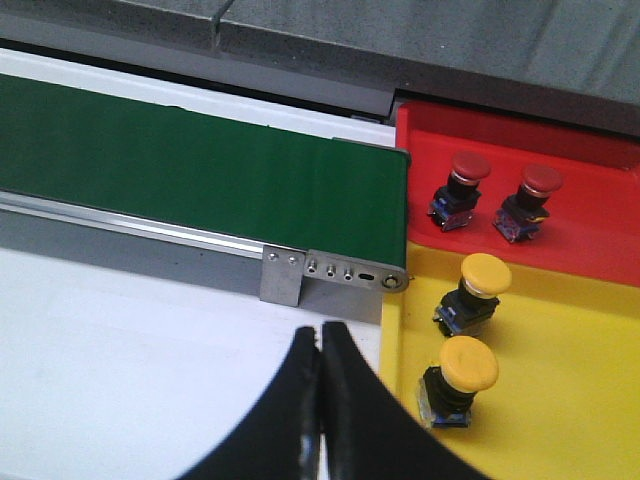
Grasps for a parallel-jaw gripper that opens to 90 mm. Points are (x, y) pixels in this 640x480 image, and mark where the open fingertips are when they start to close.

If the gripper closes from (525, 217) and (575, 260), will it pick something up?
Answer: No

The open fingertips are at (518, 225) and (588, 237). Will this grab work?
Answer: No

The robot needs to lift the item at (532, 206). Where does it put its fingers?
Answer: [[500, 186], [559, 213]]

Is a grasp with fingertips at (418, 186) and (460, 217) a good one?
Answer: No

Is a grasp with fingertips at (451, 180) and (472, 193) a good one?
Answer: No

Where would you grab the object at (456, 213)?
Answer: [[441, 165], [483, 210]]

